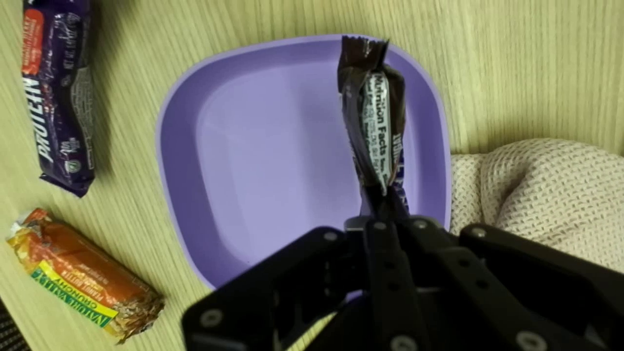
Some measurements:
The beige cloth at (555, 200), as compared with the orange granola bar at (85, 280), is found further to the right in the image.
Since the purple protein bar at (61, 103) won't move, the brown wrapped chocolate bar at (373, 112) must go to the left in the image to meet it.
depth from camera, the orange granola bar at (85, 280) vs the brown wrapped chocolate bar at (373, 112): farther
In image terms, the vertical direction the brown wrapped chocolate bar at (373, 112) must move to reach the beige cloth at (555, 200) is down.
